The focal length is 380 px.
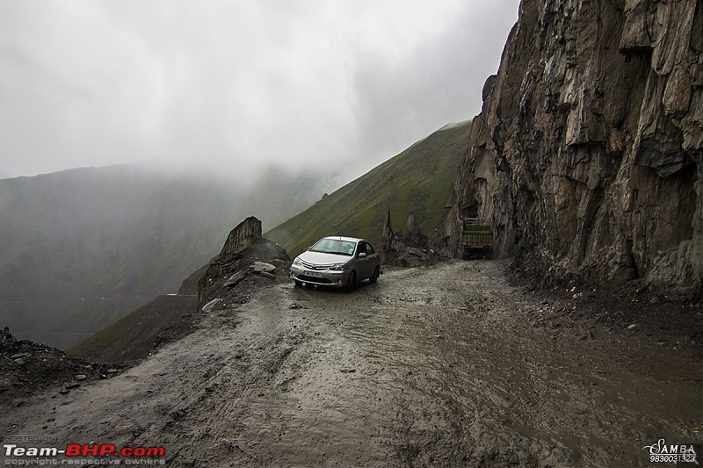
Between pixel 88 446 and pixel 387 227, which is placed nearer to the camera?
pixel 88 446

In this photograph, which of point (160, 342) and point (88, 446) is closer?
point (88, 446)

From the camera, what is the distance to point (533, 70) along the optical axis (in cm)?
1875

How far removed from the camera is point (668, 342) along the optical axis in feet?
24.9

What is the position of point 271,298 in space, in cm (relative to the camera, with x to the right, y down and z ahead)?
(-278, 225, 1324)

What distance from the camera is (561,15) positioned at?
49.2ft

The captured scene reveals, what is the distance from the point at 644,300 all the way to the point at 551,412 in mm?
5610

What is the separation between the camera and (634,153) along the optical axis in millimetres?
9977

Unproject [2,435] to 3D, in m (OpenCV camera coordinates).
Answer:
(-4.11, 2.37, 4.51)

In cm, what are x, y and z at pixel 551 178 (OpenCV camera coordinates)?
(795, -220, 1522)

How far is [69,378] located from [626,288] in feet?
39.7

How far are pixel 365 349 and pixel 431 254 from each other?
84.0 feet

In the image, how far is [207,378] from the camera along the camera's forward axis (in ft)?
21.1

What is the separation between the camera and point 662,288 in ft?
28.8

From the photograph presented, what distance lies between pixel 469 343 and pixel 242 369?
5010 millimetres

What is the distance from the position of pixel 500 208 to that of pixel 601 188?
31.7 meters

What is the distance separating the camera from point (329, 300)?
43.9 feet

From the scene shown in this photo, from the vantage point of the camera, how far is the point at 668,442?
458 cm

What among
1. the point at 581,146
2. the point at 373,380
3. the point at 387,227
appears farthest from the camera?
the point at 387,227

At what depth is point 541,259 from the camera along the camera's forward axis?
15.8 m

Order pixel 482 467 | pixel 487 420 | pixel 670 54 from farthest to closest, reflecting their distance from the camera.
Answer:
1. pixel 670 54
2. pixel 487 420
3. pixel 482 467

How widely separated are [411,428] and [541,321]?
6.83m

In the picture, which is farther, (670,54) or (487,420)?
(670,54)
